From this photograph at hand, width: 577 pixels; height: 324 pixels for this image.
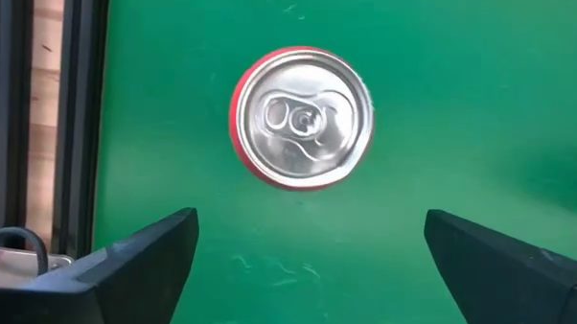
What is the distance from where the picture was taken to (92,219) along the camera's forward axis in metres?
0.265

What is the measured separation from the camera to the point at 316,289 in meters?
0.265

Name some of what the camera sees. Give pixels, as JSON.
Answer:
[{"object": "red can", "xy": [301, 118]}]

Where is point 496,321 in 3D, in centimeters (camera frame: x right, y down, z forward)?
(5.2, 4.0, 7.7)

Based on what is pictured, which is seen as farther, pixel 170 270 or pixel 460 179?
pixel 460 179

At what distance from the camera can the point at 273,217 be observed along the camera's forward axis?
0.856 ft

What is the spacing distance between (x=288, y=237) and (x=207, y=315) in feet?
0.326

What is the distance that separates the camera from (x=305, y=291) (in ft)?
0.868

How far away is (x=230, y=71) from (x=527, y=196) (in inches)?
10.77

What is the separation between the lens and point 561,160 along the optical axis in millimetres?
263

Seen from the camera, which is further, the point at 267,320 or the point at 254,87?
the point at 267,320

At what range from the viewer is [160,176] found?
26.3 centimetres

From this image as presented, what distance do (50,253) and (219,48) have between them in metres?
0.229

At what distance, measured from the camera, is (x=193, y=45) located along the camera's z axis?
0.256 metres

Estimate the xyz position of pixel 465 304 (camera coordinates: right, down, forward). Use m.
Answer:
(0.050, 0.041, 0.088)

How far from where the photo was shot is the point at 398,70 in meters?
0.252

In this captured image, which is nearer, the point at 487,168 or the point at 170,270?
the point at 170,270

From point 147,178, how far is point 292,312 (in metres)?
0.170
